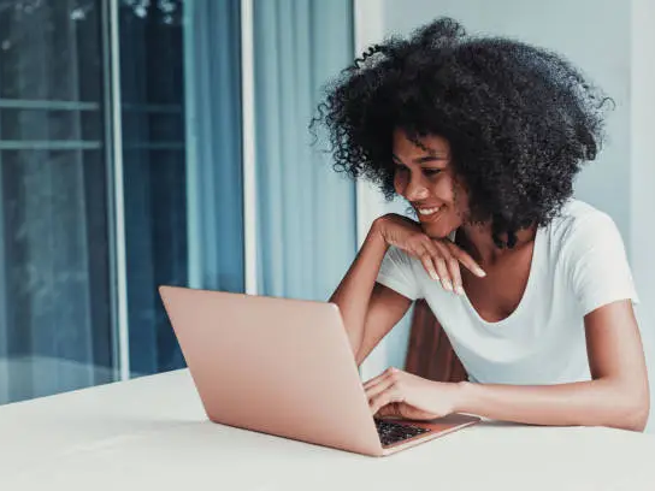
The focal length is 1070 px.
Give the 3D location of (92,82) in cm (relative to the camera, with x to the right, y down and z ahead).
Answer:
(-66, -46, 302)

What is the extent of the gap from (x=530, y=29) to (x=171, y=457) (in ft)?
7.70

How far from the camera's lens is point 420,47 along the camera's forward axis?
196 centimetres

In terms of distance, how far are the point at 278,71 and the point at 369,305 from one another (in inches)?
64.8

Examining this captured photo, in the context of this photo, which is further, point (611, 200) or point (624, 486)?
point (611, 200)

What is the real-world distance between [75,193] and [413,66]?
140 centimetres

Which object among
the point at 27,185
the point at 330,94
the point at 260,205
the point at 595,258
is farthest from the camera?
the point at 260,205

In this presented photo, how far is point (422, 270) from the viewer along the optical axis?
2.10 metres

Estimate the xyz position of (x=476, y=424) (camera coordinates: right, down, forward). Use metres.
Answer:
(0.22, 0.27, 1.59)

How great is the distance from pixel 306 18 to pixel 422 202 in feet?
6.20

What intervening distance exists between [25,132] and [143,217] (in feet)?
1.53

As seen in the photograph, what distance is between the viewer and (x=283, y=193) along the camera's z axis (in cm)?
365

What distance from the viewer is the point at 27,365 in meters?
2.93

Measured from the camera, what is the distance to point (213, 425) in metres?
1.65

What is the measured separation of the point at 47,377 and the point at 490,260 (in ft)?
4.86

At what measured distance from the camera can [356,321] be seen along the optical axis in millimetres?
2070

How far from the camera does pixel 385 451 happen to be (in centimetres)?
141

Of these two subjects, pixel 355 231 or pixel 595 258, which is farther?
pixel 355 231

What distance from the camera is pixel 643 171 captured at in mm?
3169

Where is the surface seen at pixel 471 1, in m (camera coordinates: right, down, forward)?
(0.48, -0.81, 3.55)

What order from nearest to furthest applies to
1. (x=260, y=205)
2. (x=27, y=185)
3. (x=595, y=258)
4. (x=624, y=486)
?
(x=624, y=486) < (x=595, y=258) < (x=27, y=185) < (x=260, y=205)

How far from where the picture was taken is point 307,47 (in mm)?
3688

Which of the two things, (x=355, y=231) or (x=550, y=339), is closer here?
(x=550, y=339)
